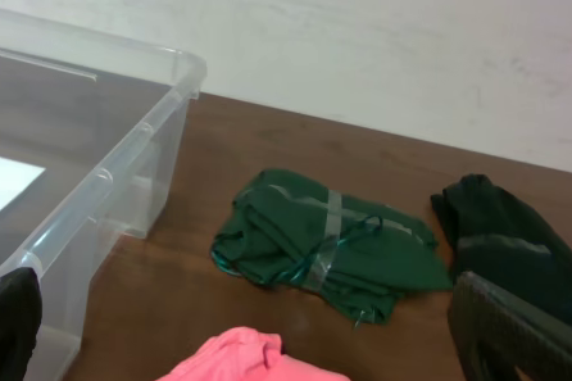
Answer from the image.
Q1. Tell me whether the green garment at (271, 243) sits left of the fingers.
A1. No

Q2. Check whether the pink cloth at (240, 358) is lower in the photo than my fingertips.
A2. Yes

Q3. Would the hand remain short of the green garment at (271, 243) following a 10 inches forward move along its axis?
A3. No

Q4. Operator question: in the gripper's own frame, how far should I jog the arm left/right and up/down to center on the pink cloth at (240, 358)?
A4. 0.2 centimeters left; 13.0 centimeters down

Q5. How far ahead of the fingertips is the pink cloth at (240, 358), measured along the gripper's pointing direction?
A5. 9.2 centimeters

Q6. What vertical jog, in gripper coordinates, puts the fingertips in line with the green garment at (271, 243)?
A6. 12.2 centimeters down

